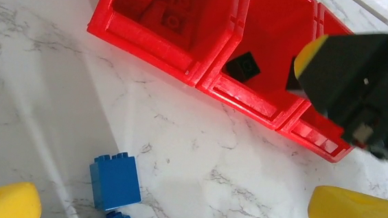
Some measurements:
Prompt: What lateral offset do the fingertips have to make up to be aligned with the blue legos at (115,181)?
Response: left by 4.8 cm

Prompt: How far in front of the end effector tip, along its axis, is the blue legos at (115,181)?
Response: 9.3 cm

